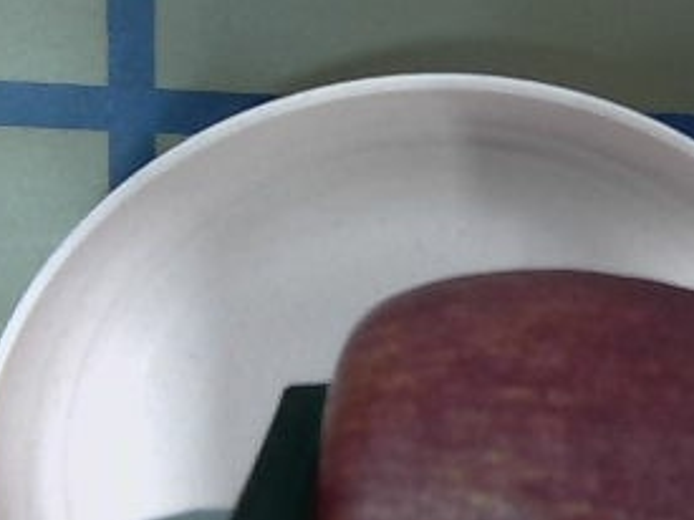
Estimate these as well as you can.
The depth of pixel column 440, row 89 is 8.9 in.
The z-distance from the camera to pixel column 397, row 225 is 10.0 in.
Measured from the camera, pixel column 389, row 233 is 10.1 in away.
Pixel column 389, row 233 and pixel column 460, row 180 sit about 0.8 in from each other.
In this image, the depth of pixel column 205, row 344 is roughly 10.6 in.
